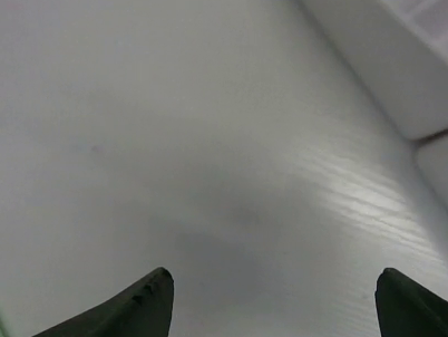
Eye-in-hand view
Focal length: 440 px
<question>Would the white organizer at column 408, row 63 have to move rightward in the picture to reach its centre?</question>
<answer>No.</answer>
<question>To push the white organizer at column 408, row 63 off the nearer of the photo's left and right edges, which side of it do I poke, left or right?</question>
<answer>Left.</answer>
